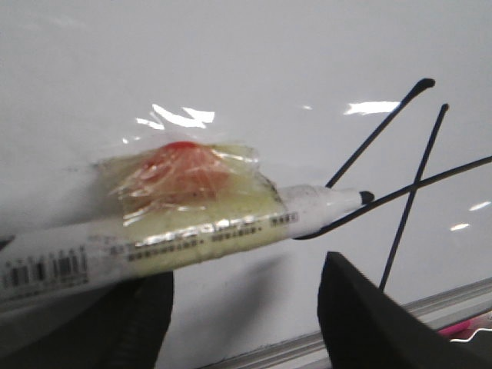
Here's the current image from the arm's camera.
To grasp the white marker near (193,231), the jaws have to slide left.
